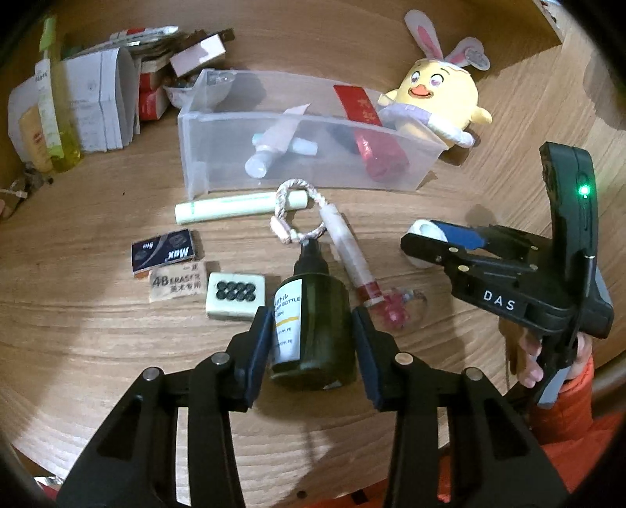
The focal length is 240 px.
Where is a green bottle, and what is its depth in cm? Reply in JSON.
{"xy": [313, 342], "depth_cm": 9.2}
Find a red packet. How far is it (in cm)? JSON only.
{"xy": [385, 159], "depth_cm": 21.5}
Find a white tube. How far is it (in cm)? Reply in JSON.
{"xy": [257, 203], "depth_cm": 18.1}
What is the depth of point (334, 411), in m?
0.12
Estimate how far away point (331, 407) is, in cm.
11.7
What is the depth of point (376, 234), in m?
0.21
